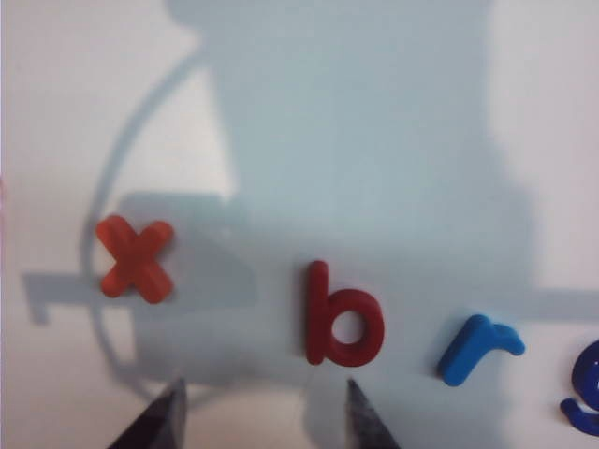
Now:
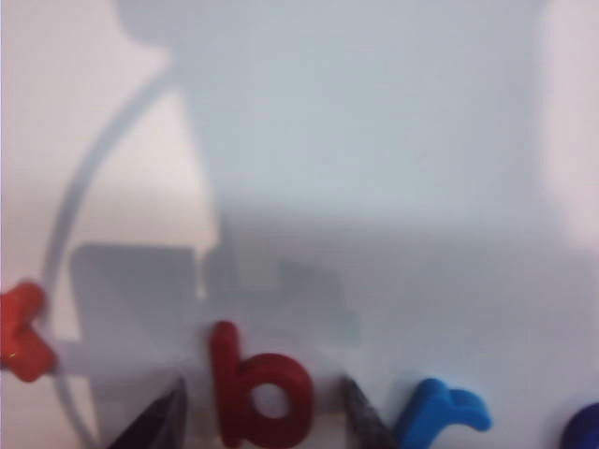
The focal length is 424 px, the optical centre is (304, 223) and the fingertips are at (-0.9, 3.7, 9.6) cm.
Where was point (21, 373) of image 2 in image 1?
[147, 296]
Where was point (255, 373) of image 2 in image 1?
[340, 303]
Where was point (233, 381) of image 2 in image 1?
[322, 308]
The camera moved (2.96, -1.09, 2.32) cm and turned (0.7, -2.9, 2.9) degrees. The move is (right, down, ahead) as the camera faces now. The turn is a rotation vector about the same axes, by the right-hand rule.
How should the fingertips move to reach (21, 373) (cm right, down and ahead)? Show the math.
In image 1: (147, 296)
Lens distortion: small
With the camera's turn undone = (147, 296) rotated by (-0.7, 2.9, -2.9) degrees = (175, 307)
Parallax in x = 175 - 21 = 154 px
Pixels from centre = 175 - 304 = -129 px
Depth = (focal length * move right - pixels from centre * move ahead) / parallax = (424 * 2.96 - (-129) * 2.32) / 154 = (1255.04 - (-299.28)) / 154 = 1554.32 / 154 = 10.1 cm
Right of the camera = (x - centre x) * depth / focal length = (21 - 304) * 10.1 / 424 = -6.7 cm
Down from the camera = (y - centre y) * depth / focal length = (373 - 223) * 10.1 / 424 = 3.6 cm
From the fingertips = (right, down, depth) - fingertips = (-6.7, 3.6, 10.1) - (-0.9, 3.7, 9.6) = (-5.8, -0.1, 0.5) cm
Is that point where the fingertips would close? no
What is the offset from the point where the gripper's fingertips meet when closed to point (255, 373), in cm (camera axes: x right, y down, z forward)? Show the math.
In image 1: (340, 303)
Lens distortion: small
With the camera's turn undone = (340, 303) rotated by (-0.7, 2.9, -2.9) degrees = (366, 306)
Parallax in x = 366 - 255 = 111 px
Pixels from centre = 366 - 304 = 62 px
Depth = (focal length * move right - pixels from centre * move ahead) / parallax = (424 * 2.96 - 62 * 2.32) / 111 = (1255.04 - 143.84) / 111 = 1111.2 / 111 = 10.0 cm
Right of the camera = (x - centre x) * depth / focal length = (255 - 304) * 10.0 / 424 = -1.2 cm
Down from the camera = (y - centre y) * depth / focal length = (373 - 223) * 10.0 / 424 = 3.5 cm
From the fingertips = (right, down, depth) - fingertips = (-1.2, 3.5, 10.0) - (-0.9, 3.7, 9.6) = (-0.3, -0.2, 0.4) cm
Is that point where the fingertips would close? maybe
